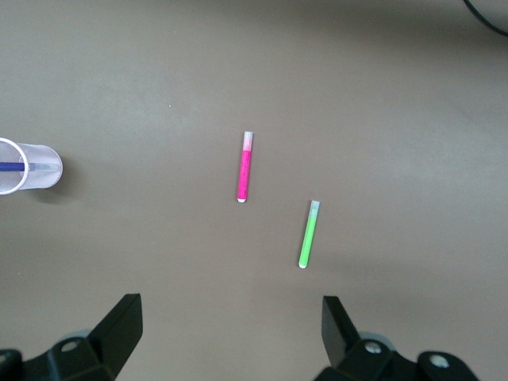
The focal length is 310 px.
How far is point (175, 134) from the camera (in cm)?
58.1
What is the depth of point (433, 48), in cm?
57.5
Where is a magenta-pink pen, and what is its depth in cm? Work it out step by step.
Pixel: (248, 136)
Edge pixels: (241, 201), (248, 132)
Size in the image = √((248 − 241)² + (201 − 132)²) = 69 px
Actual size ≈ 13.1 cm
Distance = focal length × actual size ÷ size in the image = 310 × 13.1 ÷ 69 = 58.9 cm
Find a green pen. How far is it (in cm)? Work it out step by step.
Pixel: (314, 205)
Edge pixels: (302, 268), (315, 201)
Size in the image = √((315 − 302)² + (268 − 201)²) = 68 px
Actual size ≈ 13.3 cm
Distance = focal length × actual size ÷ size in the image = 310 × 13.3 ÷ 68 = 60.6 cm
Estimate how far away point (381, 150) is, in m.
0.588
